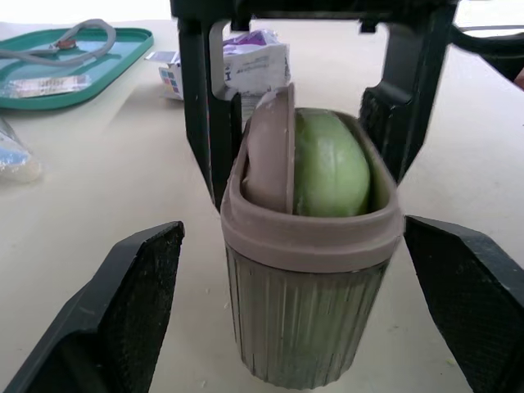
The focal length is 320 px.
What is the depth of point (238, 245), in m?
0.07
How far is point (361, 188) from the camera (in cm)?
7.5
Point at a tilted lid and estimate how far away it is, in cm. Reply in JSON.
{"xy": [270, 146], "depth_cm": 7.2}
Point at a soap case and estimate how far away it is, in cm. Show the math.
Pixel: (308, 319)
Edges: (221, 212), (383, 275)
Apparent size = √((383 - 221)² + (275 - 212)²) = 174 px
Actual size ≈ 4.2 cm
Depth = focal length × actual size / apparent size = 320 × 4.2 / 174 = 7.7 cm
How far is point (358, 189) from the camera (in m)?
0.07
